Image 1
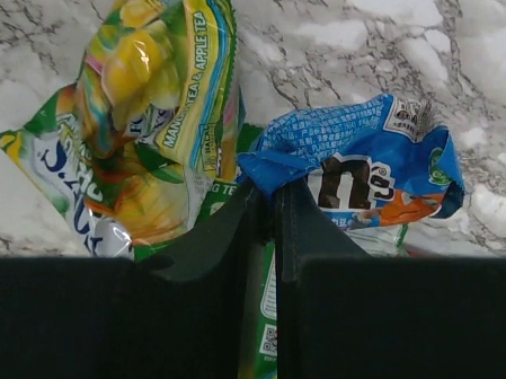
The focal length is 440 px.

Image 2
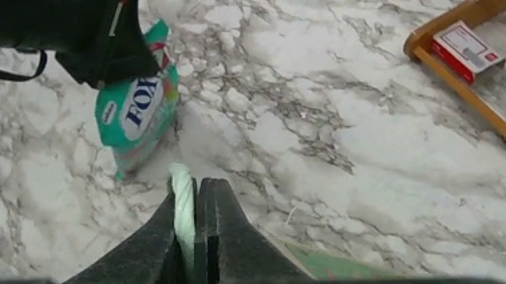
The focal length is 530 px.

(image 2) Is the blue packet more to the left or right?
Left
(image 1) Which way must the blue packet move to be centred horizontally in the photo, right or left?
Left
